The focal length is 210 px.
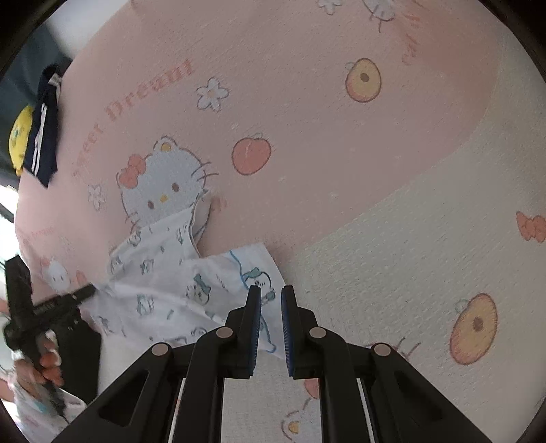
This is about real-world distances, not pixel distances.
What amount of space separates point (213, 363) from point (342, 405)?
44 mm

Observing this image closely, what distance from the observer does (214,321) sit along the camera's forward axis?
222 mm

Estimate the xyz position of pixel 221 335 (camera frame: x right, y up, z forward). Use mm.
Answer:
(-20, -42, 76)

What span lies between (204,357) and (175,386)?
21mm

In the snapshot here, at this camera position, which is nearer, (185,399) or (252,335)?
(185,399)

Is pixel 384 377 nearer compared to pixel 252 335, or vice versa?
pixel 384 377

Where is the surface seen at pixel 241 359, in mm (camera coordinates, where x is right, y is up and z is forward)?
(-11, -48, 67)

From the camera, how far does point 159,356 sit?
0.060m

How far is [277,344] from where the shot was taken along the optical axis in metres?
0.182

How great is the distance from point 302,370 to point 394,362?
1.37 inches

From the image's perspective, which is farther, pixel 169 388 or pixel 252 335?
pixel 252 335

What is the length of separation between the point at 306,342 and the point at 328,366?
1.7cm

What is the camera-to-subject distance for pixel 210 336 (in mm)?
75

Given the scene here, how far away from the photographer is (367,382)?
58 millimetres

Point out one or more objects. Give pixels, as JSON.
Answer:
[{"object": "dark blue striped garment", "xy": [42, 136]}]

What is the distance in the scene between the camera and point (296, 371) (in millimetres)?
65

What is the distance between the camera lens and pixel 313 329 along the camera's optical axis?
7.9 centimetres

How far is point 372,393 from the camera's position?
0.166ft
